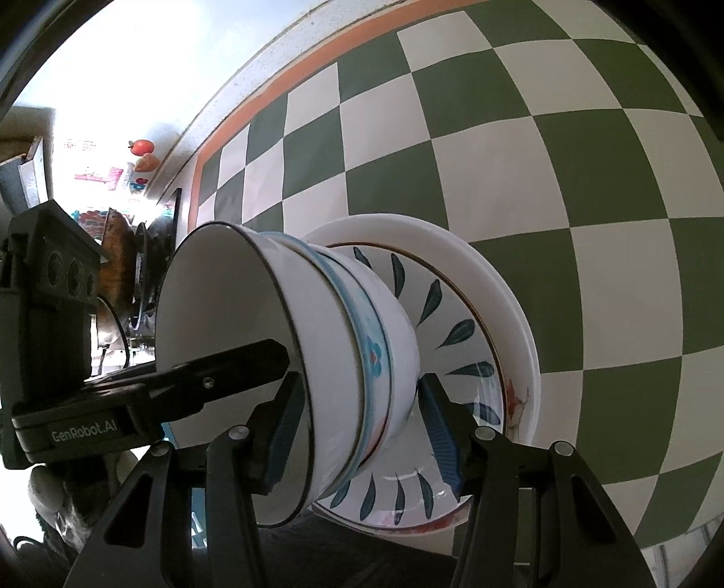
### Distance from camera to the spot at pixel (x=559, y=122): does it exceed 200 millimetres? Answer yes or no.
no

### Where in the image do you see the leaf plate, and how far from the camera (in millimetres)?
(x=457, y=334), 124 millimetres

